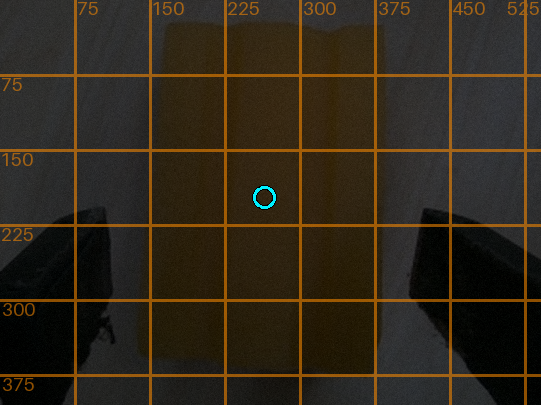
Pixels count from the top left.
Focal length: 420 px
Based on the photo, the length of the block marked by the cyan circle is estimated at 10.4 cm.
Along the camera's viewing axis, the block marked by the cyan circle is 12.2 cm out.
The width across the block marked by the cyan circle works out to 6.9 cm.
